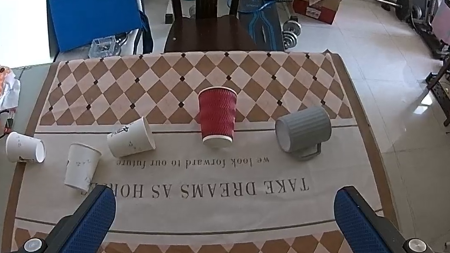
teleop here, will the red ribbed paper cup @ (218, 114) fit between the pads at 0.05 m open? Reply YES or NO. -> NO
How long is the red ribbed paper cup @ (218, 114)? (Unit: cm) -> 12.9 cm
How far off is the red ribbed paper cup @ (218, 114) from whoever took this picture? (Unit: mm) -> 559 mm
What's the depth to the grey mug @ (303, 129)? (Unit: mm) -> 540 mm
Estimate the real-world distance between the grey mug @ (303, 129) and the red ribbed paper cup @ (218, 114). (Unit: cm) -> 18.2 cm
